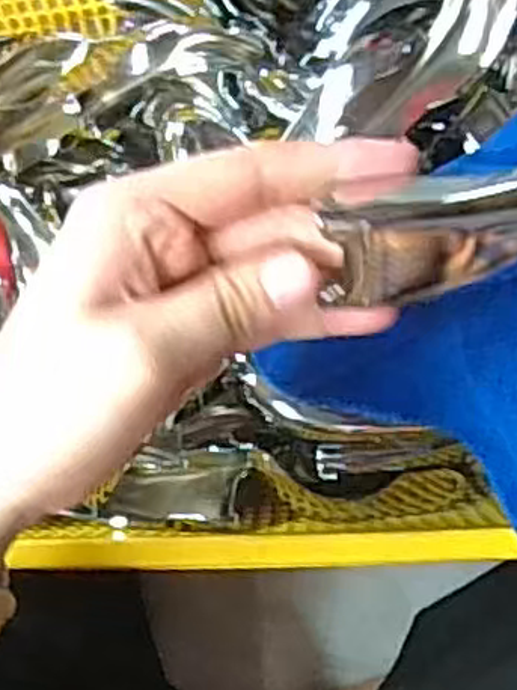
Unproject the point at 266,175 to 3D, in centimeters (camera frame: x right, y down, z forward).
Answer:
(0.1, -4.6, 27.6)

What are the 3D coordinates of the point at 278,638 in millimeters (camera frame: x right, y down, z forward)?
(10, 156, 504)

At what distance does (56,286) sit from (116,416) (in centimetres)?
4.0

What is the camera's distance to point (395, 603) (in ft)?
1.646

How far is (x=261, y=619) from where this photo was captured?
1.653 ft

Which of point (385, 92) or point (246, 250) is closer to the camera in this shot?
point (246, 250)

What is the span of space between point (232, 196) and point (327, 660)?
0.310 meters

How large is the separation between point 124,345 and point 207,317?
0.084ft

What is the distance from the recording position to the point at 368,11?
45.1 cm

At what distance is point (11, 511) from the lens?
0.889ft

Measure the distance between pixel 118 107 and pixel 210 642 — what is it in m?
0.284

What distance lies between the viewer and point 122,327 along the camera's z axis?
26.0 cm

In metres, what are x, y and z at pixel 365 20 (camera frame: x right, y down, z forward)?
(0.046, -0.143, 0.452)

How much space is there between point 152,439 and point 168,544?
4.5 centimetres

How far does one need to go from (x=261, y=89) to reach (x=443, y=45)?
0.097 meters

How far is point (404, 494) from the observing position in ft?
1.459

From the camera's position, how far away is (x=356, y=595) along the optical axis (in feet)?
1.653

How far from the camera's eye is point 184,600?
0.499 meters

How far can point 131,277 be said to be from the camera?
0.884ft
